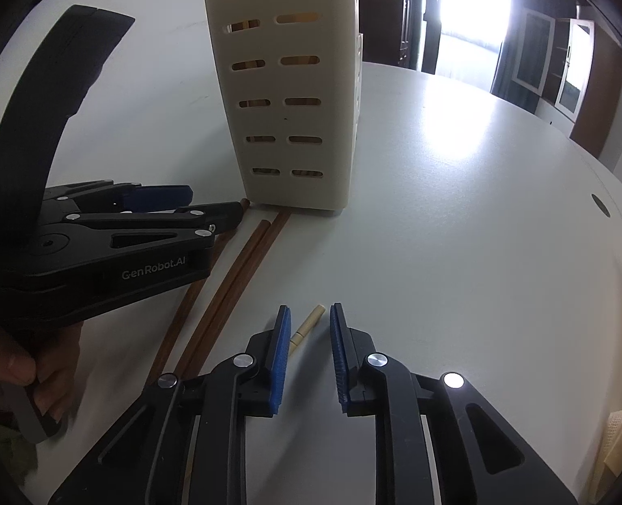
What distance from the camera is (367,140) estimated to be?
0.237m

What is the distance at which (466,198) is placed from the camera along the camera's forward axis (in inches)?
7.23

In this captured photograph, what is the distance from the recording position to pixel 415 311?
0.127m

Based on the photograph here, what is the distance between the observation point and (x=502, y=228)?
6.37 inches

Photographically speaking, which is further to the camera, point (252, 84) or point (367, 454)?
point (252, 84)

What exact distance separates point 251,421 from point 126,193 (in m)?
0.147

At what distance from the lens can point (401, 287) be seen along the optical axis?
136mm

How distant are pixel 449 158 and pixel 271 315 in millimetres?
237

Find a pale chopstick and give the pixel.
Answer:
[309,324]

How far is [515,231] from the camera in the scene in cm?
16.0

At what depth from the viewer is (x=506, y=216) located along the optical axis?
0.171m

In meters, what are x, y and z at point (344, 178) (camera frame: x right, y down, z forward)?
(0.021, -0.046, 0.151)

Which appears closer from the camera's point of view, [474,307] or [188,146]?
[474,307]

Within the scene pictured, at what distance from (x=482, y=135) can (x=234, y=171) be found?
342 millimetres

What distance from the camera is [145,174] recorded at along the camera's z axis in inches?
8.92

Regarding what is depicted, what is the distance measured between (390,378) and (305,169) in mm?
124

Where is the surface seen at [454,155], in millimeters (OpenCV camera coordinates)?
(158, -108, 227)

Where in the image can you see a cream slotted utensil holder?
(299, 120)

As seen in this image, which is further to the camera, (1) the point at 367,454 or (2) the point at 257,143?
(2) the point at 257,143
